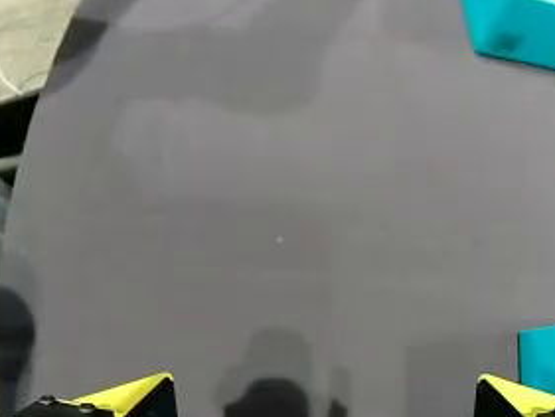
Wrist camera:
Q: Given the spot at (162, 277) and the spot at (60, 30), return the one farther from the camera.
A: The spot at (60, 30).
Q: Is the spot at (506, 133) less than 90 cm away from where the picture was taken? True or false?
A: True.
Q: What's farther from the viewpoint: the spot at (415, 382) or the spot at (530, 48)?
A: The spot at (530, 48).
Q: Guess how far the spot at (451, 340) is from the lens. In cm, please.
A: 41.7 cm.
